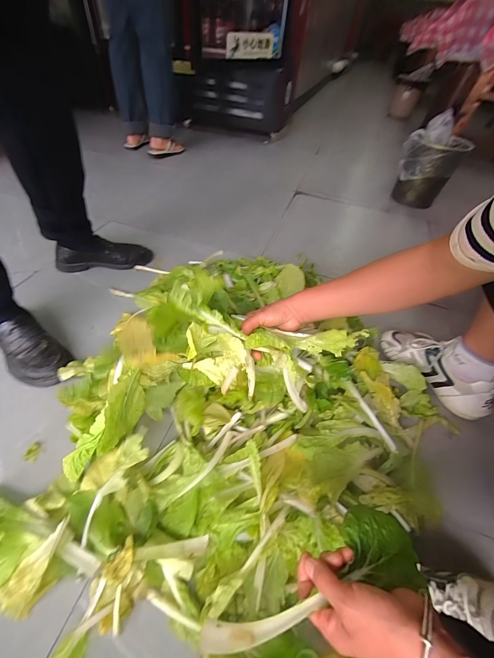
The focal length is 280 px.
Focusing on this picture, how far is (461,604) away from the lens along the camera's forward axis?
13.47 inches

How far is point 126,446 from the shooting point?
1.501ft

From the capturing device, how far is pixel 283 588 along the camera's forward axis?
0.40 metres

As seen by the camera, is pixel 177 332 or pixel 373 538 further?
pixel 177 332

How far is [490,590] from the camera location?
0.34 m

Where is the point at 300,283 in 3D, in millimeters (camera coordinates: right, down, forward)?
(118, -104, 623)

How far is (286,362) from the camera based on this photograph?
454 millimetres

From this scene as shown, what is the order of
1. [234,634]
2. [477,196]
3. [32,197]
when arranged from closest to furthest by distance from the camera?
[234,634] < [32,197] < [477,196]

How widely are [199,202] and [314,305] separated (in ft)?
4.47

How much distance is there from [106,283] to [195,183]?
100.1 centimetres

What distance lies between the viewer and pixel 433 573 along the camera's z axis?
387 mm

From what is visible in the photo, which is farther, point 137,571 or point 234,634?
point 137,571

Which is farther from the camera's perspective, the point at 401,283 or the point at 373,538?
the point at 401,283

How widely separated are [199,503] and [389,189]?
1.62m

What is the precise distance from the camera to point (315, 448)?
491mm

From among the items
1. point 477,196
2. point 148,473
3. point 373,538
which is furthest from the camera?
point 477,196

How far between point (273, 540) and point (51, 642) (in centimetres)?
31.6

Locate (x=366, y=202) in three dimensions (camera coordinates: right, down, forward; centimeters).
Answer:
(60.8, -65.1, 143.1)

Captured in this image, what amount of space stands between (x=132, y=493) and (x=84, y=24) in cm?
228.0

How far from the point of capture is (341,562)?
0.958 ft

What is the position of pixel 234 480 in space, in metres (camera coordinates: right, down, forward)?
(-0.022, 0.260, 0.484)

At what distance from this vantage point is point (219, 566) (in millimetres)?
410

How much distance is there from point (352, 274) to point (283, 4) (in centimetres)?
250.6
